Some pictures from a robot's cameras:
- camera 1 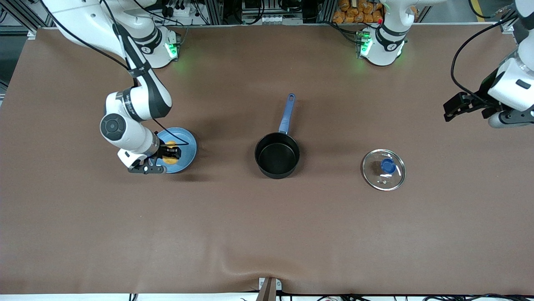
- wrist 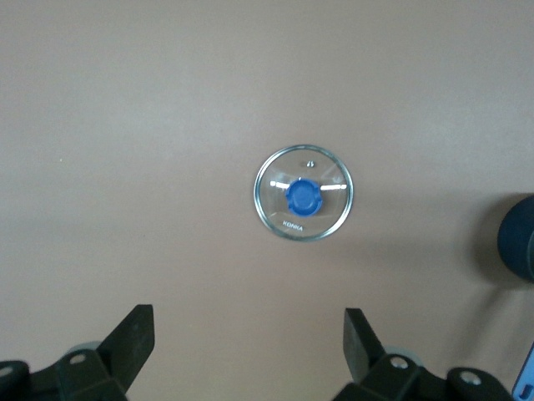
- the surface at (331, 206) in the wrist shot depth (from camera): 573 millimetres.
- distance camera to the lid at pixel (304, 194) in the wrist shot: 519 millimetres.
